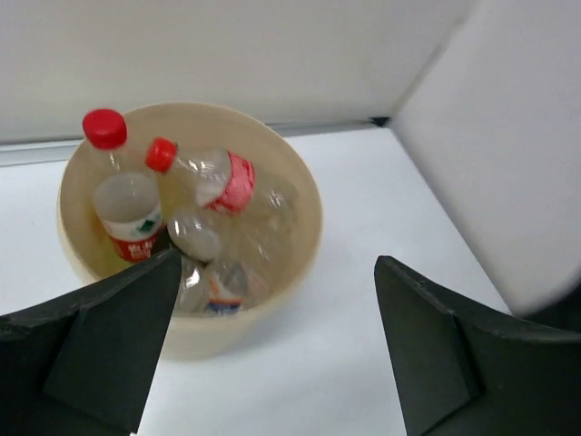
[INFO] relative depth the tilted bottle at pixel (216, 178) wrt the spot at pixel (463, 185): -41.7 cm
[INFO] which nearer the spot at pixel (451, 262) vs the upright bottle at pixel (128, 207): the upright bottle at pixel (128, 207)
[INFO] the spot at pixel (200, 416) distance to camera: 44.0 cm
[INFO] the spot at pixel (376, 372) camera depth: 54.0 cm
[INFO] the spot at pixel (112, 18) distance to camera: 45.8 cm
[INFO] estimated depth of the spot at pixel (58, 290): 46.2 cm
